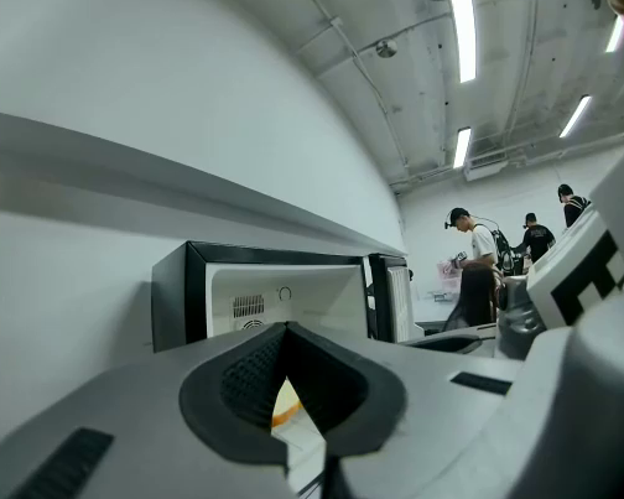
Q1. How far does the spot at [213, 292] lie from the point of view of this shot, in cm? Number only.
A1. 36.9

Q2. The spot at [277, 213] or the spot at [192, 167]: which one is farther away from the camera?
A2. spot at [277, 213]

Q3. how far away is the spot at [255, 334] from the camera in this shot
(in cm) Number only.
A3. 9.4

